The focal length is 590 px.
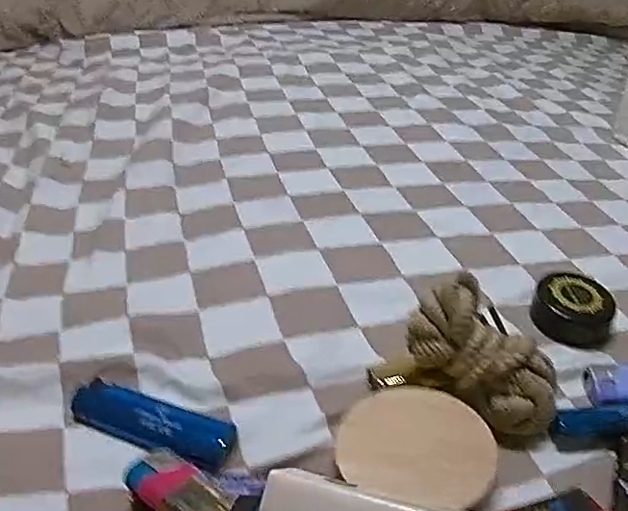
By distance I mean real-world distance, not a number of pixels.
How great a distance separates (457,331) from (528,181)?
0.892 ft

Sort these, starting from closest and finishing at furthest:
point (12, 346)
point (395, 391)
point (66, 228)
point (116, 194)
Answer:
point (395, 391) → point (12, 346) → point (66, 228) → point (116, 194)

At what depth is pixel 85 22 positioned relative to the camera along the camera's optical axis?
0.819m

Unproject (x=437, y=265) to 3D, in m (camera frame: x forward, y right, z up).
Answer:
(0.357, 0.075, -0.005)

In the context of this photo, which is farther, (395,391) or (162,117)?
(162,117)

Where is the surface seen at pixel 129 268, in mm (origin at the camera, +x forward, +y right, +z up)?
(354, -114, -5)

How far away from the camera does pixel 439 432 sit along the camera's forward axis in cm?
23.1

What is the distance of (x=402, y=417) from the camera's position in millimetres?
239

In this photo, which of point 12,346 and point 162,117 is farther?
point 162,117

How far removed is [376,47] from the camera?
78.2 cm

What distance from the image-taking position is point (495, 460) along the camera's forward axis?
21.9cm

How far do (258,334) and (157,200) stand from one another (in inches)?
6.61

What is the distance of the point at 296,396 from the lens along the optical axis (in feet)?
0.881

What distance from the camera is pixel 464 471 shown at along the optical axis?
215 millimetres

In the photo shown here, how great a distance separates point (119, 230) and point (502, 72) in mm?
556

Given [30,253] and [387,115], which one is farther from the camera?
[387,115]

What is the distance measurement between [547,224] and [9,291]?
36.9 centimetres

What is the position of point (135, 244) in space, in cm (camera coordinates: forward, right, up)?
(37.5, -11.7, 1.0)

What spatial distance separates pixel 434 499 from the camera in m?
0.204

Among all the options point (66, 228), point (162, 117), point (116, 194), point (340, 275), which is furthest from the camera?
point (162, 117)

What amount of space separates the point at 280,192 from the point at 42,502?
0.916ft

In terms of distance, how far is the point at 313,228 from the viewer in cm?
39.2
